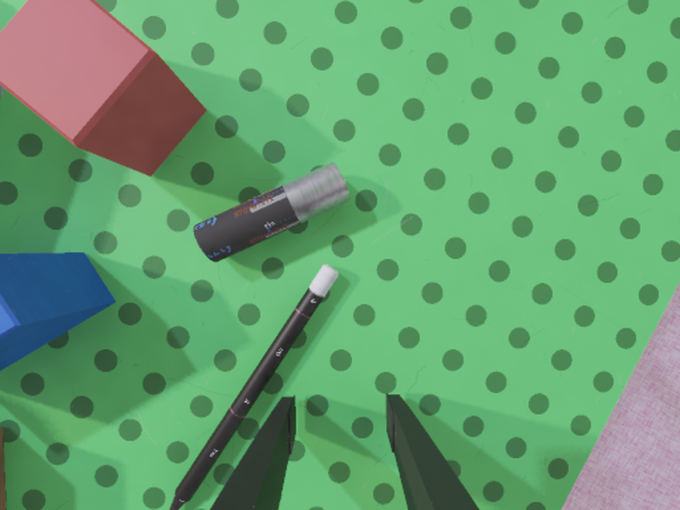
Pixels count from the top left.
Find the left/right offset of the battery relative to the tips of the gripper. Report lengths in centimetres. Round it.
left 3
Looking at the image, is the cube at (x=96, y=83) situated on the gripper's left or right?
left
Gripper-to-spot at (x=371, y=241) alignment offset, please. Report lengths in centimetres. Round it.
right 1 / up 8
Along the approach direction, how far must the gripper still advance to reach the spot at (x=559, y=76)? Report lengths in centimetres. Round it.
1
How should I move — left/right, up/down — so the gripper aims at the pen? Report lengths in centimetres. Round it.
left 4 / up 1
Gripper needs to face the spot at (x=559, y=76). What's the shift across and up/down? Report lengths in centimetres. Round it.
right 11 / up 16
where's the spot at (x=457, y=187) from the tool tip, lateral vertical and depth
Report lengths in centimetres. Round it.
right 6 / up 10 / forward 1
